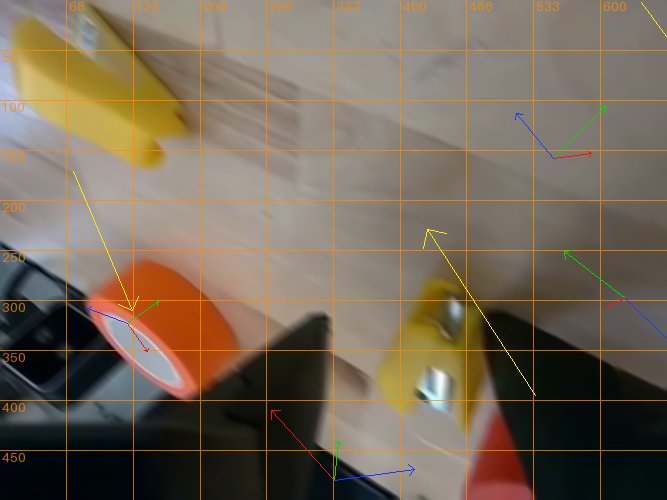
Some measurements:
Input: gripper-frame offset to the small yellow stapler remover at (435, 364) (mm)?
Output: right by 6, down by 3, back by 10
